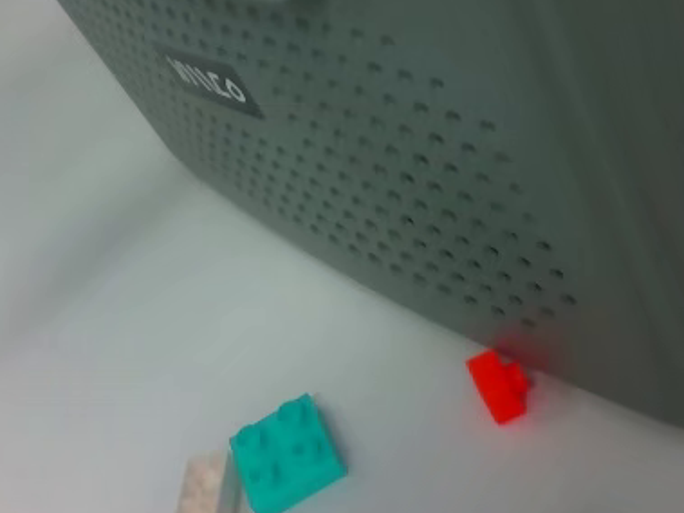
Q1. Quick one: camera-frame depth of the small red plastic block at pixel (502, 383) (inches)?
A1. Approx. 12.9 inches

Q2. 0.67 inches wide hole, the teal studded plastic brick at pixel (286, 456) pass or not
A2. No

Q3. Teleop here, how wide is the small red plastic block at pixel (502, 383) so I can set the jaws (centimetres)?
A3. Approx. 1.5 centimetres

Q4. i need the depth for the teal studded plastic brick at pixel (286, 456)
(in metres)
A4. Approx. 0.353 metres

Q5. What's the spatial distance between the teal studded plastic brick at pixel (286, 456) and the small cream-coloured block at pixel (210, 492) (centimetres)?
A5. Approx. 2.9 centimetres

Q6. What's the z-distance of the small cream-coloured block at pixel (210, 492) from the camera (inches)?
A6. Approx. 14.2 inches

